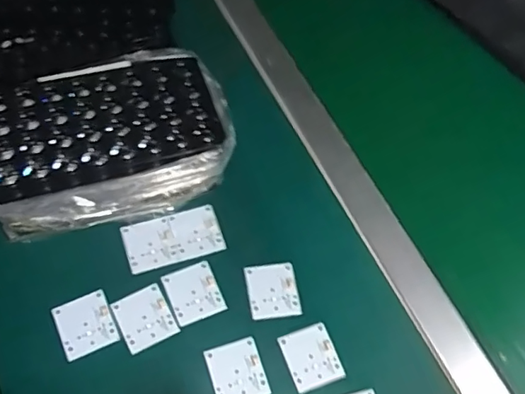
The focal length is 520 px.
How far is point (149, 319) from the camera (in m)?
0.458
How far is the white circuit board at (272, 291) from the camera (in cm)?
48.4
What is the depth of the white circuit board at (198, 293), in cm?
47.5
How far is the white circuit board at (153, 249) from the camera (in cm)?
49.3
